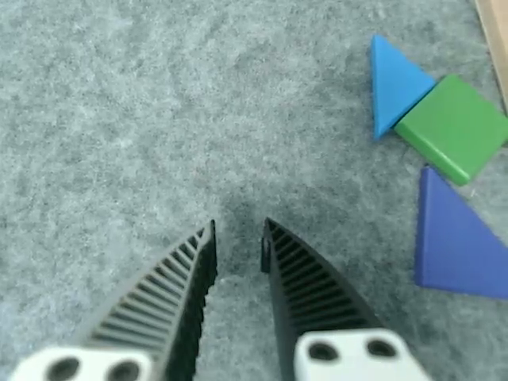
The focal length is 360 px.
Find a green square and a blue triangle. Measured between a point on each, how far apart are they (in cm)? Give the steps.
Green square: pixel (454, 127), depth ≈ 14.4 cm
Blue triangle: pixel (461, 257), depth ≈ 13.6 cm
Gap across the image ≈ 5.1 cm
Depth gap = 14.4 − 13.6 = 0.8 cm
Total distance = √(gap across the image² + depth gap²) = √(5.1² + 0.8²) = 5.2 cm
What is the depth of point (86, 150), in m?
0.166
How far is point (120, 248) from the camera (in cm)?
15.5
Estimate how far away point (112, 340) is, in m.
0.079
